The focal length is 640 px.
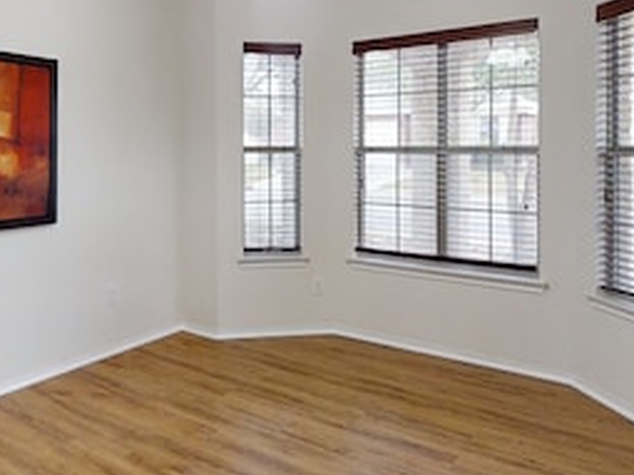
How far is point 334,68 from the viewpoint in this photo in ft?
15.4

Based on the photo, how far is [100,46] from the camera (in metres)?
4.04

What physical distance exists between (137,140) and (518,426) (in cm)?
296

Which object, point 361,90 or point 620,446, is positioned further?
point 361,90

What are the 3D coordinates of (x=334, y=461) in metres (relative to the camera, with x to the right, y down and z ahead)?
(0.06, 0.98, 2.92)

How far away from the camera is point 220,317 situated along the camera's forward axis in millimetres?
4698

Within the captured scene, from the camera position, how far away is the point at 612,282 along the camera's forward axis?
3767 millimetres

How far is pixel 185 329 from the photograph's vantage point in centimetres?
483

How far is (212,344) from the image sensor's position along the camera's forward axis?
456 cm

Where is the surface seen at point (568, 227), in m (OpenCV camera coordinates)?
(1.45, -0.07, 4.00)

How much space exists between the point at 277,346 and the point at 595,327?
1990mm

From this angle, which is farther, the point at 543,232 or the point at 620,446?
the point at 543,232

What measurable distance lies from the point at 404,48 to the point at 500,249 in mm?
1511

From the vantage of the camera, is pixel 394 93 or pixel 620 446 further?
pixel 394 93

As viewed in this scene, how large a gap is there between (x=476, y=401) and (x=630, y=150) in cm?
156

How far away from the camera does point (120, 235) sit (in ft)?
14.2

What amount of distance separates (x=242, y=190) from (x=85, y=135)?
1223mm

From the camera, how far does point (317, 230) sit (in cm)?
483

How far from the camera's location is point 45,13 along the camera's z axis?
3.63 meters

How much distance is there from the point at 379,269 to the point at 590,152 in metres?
1.58

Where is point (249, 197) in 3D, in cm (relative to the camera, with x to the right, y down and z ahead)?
(-53, -31, 477)
